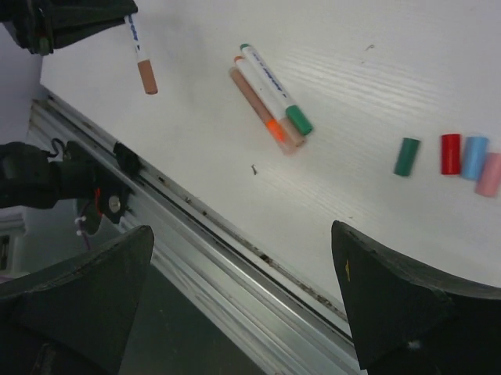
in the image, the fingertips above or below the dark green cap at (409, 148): below
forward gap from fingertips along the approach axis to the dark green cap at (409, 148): 10 cm
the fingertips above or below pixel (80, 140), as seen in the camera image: below
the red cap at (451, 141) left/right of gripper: right
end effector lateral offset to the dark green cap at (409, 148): right: 13 cm
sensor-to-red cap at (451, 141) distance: 22 cm
